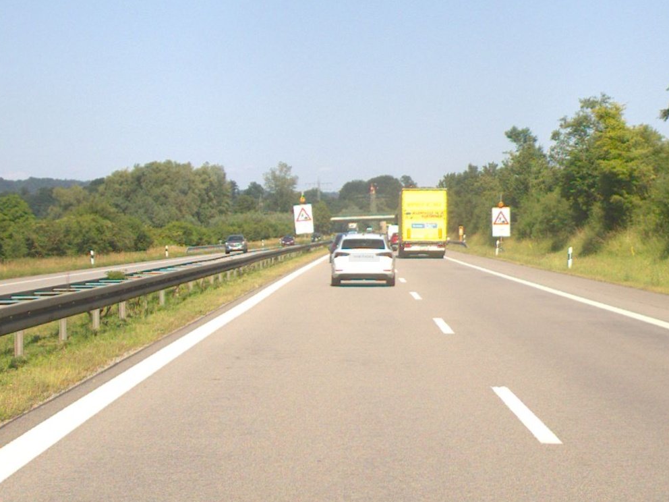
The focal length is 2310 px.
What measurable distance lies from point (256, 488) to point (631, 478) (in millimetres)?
2353

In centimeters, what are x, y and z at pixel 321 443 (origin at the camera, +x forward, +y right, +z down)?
(1624, -9, 134)

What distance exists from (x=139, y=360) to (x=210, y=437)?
9.16 m

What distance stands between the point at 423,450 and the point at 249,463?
150 cm

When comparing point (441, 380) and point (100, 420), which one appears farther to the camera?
point (441, 380)

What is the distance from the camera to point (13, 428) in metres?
17.5

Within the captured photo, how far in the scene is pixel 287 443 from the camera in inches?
639

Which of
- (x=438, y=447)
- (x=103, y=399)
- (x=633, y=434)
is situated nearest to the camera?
(x=438, y=447)

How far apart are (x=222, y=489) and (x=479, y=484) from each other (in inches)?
62.4

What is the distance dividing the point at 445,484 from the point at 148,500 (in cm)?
190

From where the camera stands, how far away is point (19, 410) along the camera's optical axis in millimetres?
18605

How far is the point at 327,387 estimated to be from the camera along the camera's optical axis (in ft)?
71.6

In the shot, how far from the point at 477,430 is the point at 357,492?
13.3 ft

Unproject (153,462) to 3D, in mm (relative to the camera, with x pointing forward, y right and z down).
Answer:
(14798, -1158, 1343)

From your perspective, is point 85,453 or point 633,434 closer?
point 85,453

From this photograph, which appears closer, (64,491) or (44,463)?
(64,491)

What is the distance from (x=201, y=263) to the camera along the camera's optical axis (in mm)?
51310

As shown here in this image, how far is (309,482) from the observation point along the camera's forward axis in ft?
45.3

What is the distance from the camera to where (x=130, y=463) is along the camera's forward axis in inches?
582

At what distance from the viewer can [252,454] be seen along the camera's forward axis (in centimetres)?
1540

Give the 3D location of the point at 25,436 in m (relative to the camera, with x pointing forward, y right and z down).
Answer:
(16.55, -2.21, 1.32)

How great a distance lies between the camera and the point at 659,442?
16.4m

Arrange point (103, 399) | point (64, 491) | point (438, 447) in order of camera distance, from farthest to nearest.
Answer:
point (103, 399) > point (438, 447) > point (64, 491)
